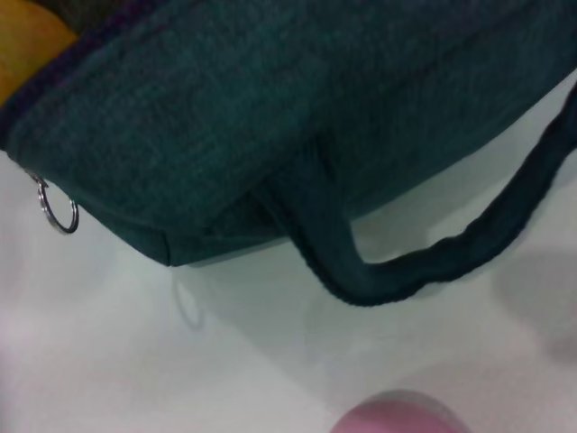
the surface at column 135, row 330 range from camera: 28.6 centimeters
the surface at column 72, row 372 depth from viewpoint: 28.3 centimeters
the surface at column 83, row 416 depth from viewpoint: 27.5 centimeters
depth of the surface at column 216, row 259: 29.4 centimeters
the surface at column 244, row 252 z-depth: 29.4 centimeters
measured depth of the surface at column 258, row 379: 27.0 centimeters
the surface at column 480, row 178 observed depth: 29.0 centimeters
